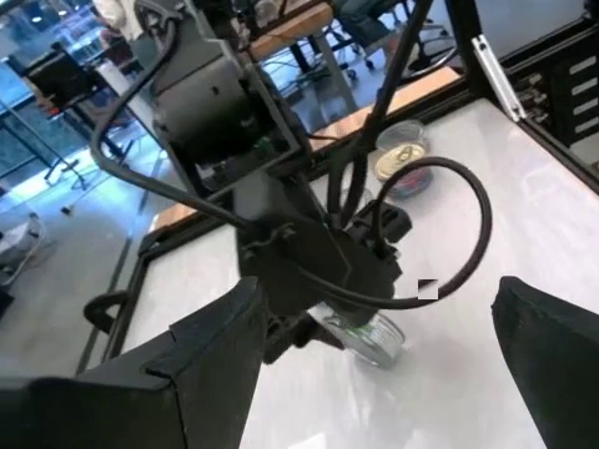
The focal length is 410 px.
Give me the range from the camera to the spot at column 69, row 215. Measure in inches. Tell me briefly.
The camera is separated from the spot at column 69, row 215 by 163.0 inches.
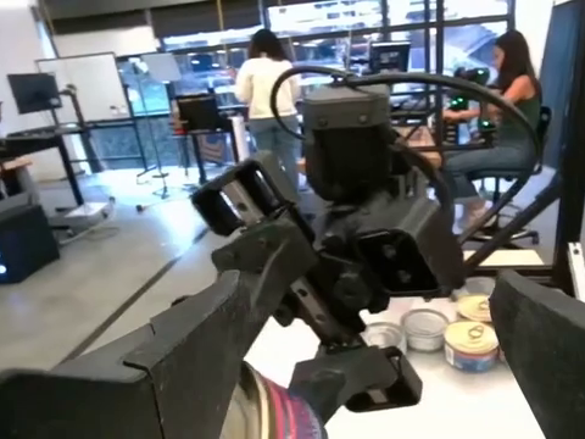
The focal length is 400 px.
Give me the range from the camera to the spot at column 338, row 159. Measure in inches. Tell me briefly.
The camera is separated from the spot at column 338, row 159 by 11.0 inches.
